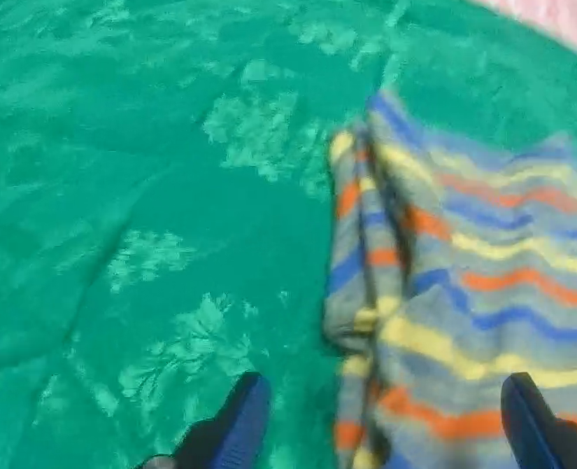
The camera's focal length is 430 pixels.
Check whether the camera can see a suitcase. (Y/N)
N.
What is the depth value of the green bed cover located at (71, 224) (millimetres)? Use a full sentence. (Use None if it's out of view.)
The estimated depth of the green bed cover located at (71, 224) from the camera is 190 mm.
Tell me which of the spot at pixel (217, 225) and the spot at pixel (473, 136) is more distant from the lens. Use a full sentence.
As for the spot at pixel (217, 225) and the spot at pixel (473, 136), the farther away is the spot at pixel (473, 136).
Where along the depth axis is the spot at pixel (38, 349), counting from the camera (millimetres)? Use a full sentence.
The camera's distance to the spot at pixel (38, 349) comes out to 147 mm.
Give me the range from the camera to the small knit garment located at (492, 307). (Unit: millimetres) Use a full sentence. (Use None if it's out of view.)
Seen from the camera, the small knit garment located at (492, 307) lies at a depth of 176 mm.
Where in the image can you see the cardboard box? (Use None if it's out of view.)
None
